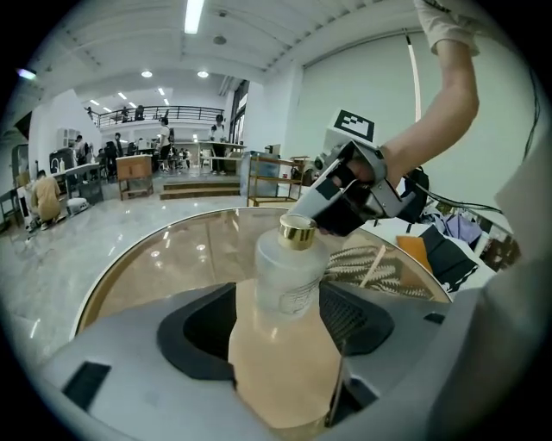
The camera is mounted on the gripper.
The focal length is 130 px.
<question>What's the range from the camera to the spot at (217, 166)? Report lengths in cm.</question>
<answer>Around 300.2 centimeters</answer>
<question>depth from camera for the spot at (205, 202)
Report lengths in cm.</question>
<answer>Around 172.3 centimeters</answer>
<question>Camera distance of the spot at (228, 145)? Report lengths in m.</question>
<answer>Around 2.526 meters</answer>
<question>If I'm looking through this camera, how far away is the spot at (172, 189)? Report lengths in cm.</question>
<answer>Around 188.4 centimeters</answer>
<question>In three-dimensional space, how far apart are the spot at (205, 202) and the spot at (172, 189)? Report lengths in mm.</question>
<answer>Around 876 millimeters</answer>
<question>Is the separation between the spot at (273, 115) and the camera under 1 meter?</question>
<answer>No</answer>
